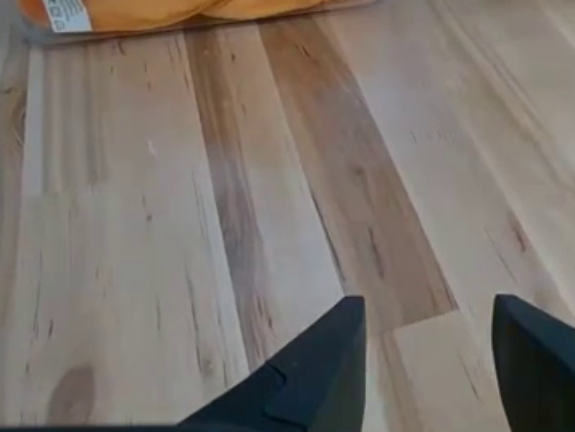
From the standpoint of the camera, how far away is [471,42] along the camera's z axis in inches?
12.09

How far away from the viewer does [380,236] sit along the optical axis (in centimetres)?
23.7

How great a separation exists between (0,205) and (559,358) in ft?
0.890

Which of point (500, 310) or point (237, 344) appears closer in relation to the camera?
point (500, 310)

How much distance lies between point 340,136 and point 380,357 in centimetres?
12.1

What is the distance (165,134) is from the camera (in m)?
0.291

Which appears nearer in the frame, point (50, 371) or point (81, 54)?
point (50, 371)

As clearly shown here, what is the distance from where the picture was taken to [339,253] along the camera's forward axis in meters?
0.234

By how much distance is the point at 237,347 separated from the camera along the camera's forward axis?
21.6 cm

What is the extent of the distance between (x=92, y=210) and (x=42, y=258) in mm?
30

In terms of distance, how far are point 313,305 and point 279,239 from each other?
0.038 m

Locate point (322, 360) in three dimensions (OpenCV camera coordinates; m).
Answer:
(0.005, 0.021, 0.075)

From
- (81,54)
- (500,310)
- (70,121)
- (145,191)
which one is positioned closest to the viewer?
(500,310)

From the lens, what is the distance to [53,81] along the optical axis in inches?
12.86

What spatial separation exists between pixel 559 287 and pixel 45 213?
0.783 ft

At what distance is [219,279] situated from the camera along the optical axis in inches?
9.28

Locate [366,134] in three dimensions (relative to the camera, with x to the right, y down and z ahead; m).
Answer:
(0.042, -0.043, 0.274)

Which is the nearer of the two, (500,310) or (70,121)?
(500,310)

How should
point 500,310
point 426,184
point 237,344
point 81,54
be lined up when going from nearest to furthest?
1. point 500,310
2. point 237,344
3. point 426,184
4. point 81,54

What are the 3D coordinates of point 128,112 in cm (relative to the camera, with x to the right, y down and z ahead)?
(-8.4, -5.6, 30.5)

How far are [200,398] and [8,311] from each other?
9.4cm

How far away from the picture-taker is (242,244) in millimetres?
245

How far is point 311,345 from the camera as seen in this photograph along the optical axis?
8.0 cm
